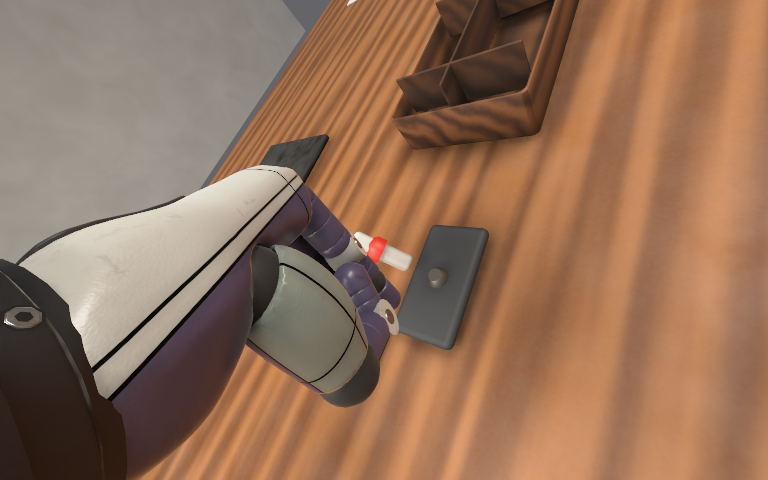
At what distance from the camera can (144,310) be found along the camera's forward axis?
2.03 inches

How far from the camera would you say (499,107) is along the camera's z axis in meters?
0.30

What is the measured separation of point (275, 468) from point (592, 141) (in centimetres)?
41.7

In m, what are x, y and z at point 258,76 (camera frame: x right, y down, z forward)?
(-1.598, -2.082, 3.974)

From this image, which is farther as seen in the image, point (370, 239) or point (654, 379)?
point (370, 239)

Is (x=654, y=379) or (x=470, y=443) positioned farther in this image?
(x=470, y=443)

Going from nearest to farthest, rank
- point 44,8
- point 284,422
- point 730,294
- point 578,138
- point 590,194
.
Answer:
point 730,294 → point 590,194 → point 578,138 → point 284,422 → point 44,8

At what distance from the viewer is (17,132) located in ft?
8.43

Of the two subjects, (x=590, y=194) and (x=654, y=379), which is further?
(x=590, y=194)

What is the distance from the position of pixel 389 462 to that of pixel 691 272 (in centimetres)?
24.5

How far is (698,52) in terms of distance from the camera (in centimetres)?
25.9

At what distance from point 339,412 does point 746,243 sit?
0.32 meters

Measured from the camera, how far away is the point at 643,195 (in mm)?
230

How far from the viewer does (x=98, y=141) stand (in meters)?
2.93

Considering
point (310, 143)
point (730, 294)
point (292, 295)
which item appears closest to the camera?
point (292, 295)

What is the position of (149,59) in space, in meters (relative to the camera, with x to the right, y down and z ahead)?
(-2.369, -1.823, 3.154)

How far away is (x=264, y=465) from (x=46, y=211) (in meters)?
3.76

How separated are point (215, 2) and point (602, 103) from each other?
4.65 meters

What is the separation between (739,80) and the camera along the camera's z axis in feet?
0.76

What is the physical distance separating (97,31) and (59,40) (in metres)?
0.31

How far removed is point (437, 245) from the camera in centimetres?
29.2

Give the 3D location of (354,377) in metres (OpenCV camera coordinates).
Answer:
(-0.009, 0.043, 0.097)

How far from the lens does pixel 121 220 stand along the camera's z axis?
0.06 m
